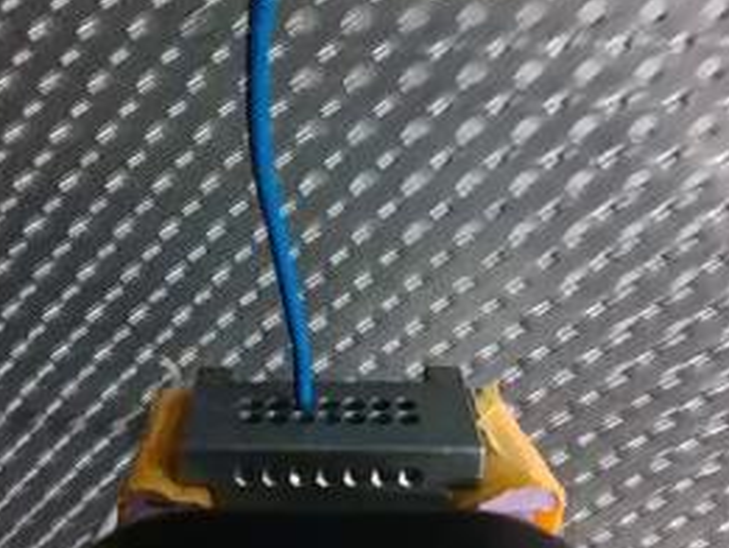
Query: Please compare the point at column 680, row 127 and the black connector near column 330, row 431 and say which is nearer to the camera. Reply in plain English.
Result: The black connector near column 330, row 431, by the look of it.
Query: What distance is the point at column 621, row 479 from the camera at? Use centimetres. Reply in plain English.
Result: Somewhere near 36.5cm.
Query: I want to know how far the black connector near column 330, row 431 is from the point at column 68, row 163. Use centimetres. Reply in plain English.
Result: It's about 25.9cm.
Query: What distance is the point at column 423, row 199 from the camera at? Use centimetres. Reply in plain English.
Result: Around 32.6cm.
